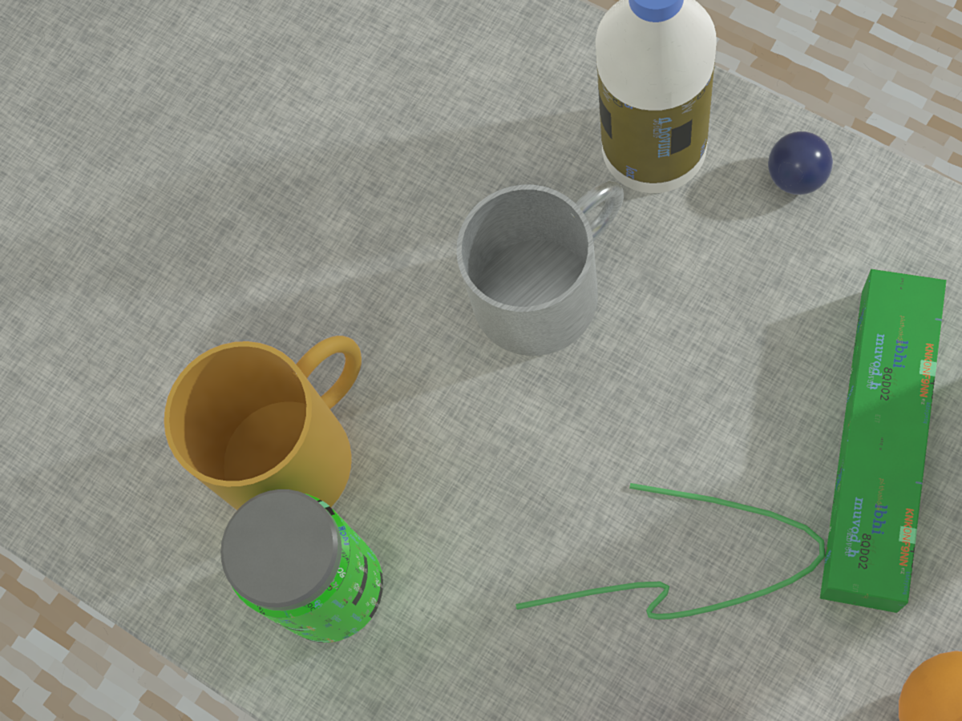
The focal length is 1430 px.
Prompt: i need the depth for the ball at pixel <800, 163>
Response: Roughly 88.0 centimeters

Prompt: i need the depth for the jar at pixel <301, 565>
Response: Roughly 74.0 centimeters

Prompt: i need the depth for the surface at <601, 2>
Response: Roughly 192.1 centimeters

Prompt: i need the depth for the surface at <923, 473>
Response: Roughly 81.1 centimeters

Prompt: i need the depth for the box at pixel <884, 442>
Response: Roughly 81.9 centimeters

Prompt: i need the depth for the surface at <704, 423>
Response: Roughly 87.4 centimeters

